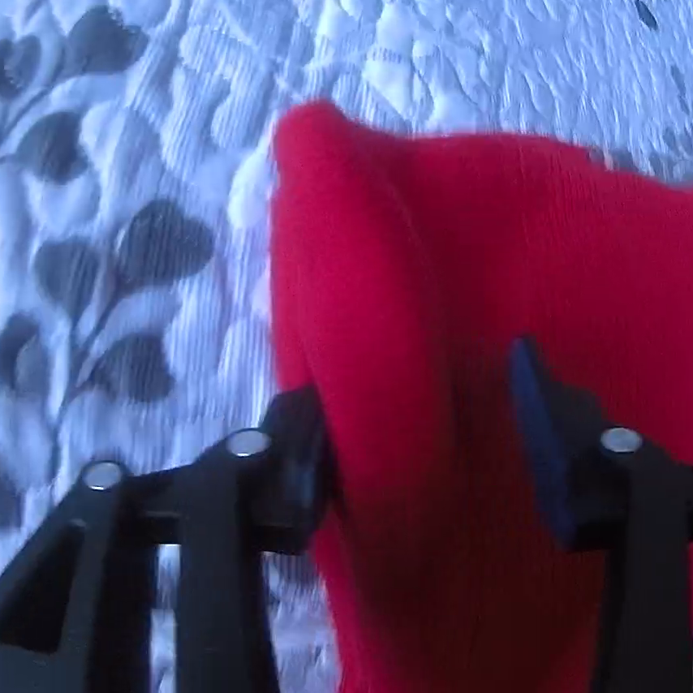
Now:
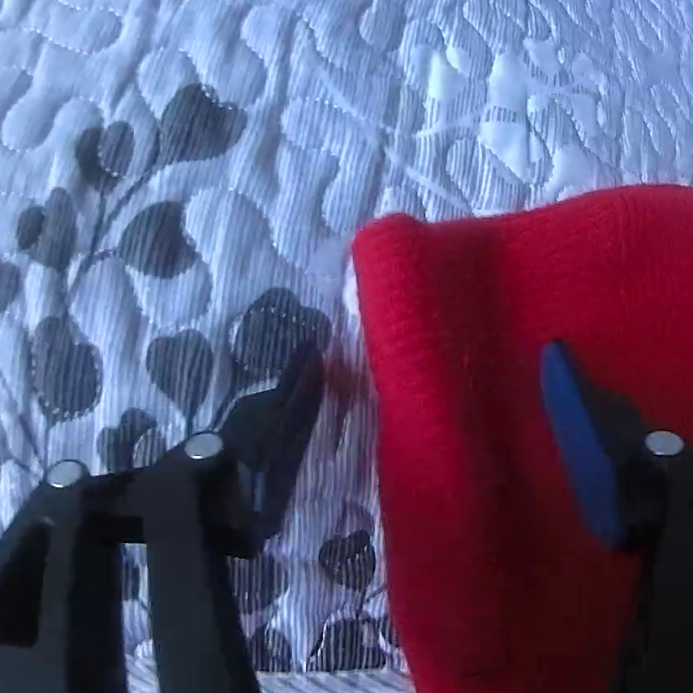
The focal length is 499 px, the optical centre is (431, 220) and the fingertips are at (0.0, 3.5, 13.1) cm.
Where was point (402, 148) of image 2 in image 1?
[291, 77]
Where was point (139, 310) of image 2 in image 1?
[32, 216]
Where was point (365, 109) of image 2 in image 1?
[259, 40]
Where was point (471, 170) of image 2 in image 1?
[354, 103]
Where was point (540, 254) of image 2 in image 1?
[448, 179]
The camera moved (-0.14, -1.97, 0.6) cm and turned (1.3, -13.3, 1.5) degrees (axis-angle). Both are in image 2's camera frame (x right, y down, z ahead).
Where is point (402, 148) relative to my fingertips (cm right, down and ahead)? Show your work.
Same point in image 1: (291, 77)
Lens distortion: too large to triangulate
Estimated depth ≈ 15.7 cm
Right of the camera = (x - centre x) * depth / focal length = (402 - 431) * 15.7 / 499 = -0.9 cm
Down from the camera = (y - centre y) * depth / focal length = (148 - 220) * 15.7 / 499 = -2.3 cm
From the fingertips = (right, down, depth) - fingertips = (-0.9, -2.3, 15.7) - (0.0, 3.5, 13.1) = (-0.9, -5.8, 2.6) cm
Between the fingers? no
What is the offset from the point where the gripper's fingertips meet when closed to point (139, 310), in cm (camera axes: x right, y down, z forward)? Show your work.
Same point in image 1: (32, 216)
Lens distortion: too large to triangulate
Estimated depth ≈ 11.1 cm
Right of the camera ≈ -7.5 cm
Down from the camera ≈ 2.3 cm
From the fingertips = (right, down, depth) - fingertips = (-7.5, 2.3, 11.1) - (0.0, 3.5, 13.1) = (-7.5, -1.2, -2.0) cm
Between the fingers? no
